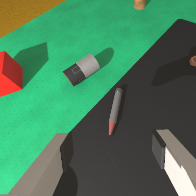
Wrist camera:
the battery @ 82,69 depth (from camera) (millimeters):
251
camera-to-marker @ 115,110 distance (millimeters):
217
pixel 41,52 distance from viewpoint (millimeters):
344
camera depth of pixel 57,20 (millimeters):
399
